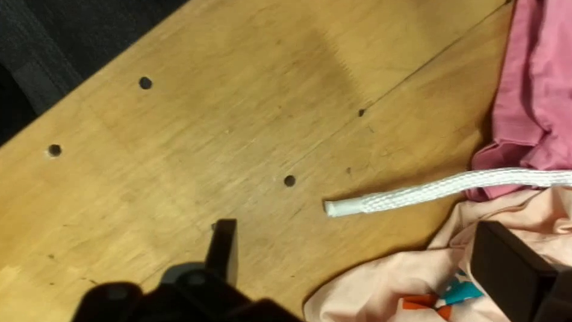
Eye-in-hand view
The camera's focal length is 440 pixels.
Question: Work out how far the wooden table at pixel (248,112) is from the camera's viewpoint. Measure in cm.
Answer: ~33.5 centimetres

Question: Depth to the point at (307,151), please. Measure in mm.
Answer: ~351 millimetres

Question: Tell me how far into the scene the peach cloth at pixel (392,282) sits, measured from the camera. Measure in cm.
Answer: ~38.1 centimetres

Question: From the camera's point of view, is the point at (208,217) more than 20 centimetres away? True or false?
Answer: true

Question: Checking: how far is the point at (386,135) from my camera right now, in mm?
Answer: ~362 millimetres

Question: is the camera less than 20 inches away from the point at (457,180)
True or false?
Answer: true

